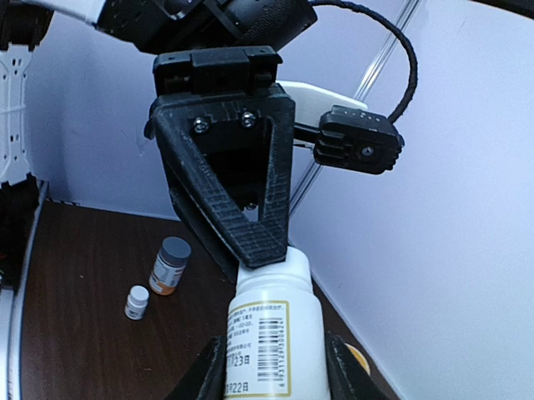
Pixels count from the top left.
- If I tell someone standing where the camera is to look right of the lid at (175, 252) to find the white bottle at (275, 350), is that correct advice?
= yes
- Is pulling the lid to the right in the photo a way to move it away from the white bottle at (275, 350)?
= no
